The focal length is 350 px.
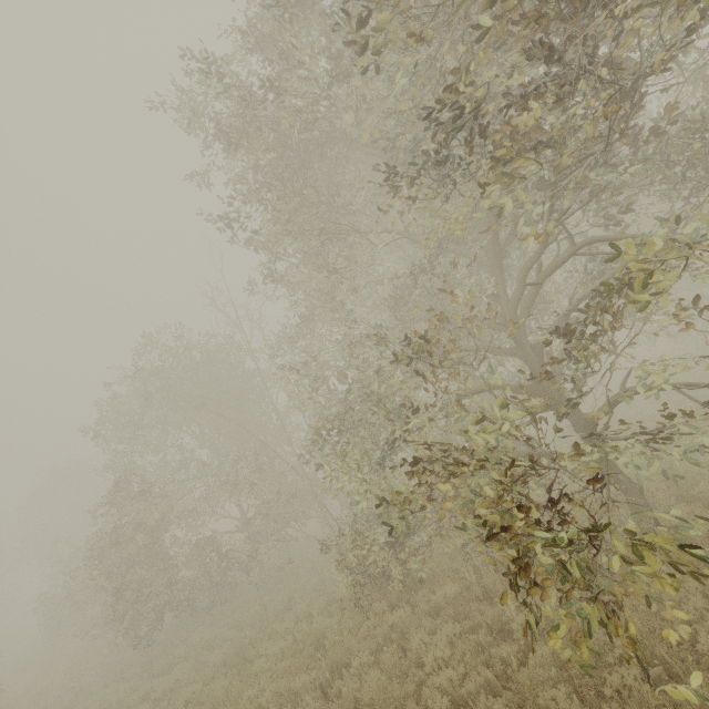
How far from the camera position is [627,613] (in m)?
3.21

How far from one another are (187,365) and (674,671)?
18279 mm

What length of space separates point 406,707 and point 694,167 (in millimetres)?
9888

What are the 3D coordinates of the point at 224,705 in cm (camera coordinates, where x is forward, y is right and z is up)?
(845, -310, -835)

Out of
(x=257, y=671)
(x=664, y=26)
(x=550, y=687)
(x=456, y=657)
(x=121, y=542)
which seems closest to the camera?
(x=664, y=26)

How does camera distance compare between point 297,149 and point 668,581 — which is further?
point 297,149

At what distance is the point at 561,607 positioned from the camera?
3254 mm

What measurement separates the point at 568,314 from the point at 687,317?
3.04 m

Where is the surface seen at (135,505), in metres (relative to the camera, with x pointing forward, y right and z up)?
(14.00, -8.64, -5.97)

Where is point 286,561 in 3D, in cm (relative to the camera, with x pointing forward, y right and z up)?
(1431, -275, -834)

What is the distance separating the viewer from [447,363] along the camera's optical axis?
632cm

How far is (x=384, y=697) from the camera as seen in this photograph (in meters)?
6.29

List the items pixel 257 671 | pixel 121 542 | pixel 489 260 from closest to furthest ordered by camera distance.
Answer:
pixel 489 260 < pixel 257 671 < pixel 121 542

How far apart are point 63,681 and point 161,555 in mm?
7291

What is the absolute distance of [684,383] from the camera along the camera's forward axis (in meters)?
5.73

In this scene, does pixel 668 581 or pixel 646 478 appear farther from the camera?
pixel 646 478

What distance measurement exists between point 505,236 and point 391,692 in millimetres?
9950

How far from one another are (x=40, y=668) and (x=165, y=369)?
17.2 meters

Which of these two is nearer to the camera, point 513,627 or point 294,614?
point 513,627

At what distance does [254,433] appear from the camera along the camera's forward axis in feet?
48.5

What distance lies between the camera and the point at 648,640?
5141 millimetres

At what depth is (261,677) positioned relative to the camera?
8914mm
